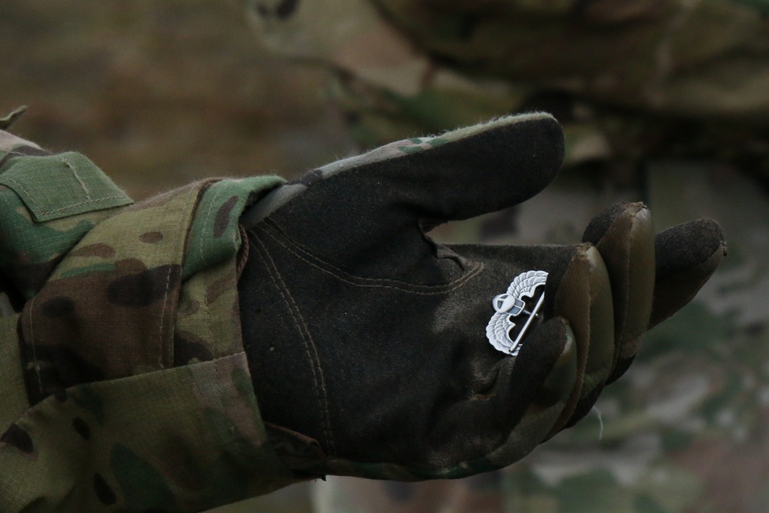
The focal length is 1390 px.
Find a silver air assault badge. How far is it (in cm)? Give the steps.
Location: (514, 310)
Endpoints: (497, 349), (534, 271)
Span in pixels = sqrt((534 - 497)^2 + (349 - 271)^2) = 86 px
Actual span ≈ 3.5 cm
Depth = focal length * actual span / span in pixels = 1390 * 3.5 / 86 = 56.6 cm
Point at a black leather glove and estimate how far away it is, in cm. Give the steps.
Location: (439, 309)
Endpoints: (247, 348), (724, 251)
Span in pixels = sqrt((724 - 247)^2 + (348 - 251)^2) = 487 px
Actual span ≈ 18.8 cm
Depth = focal length * actual span / span in pixels = 1390 * 18.8 / 487 = 53.7 cm
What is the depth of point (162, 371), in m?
0.520
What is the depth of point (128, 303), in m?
0.525
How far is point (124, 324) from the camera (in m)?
0.524
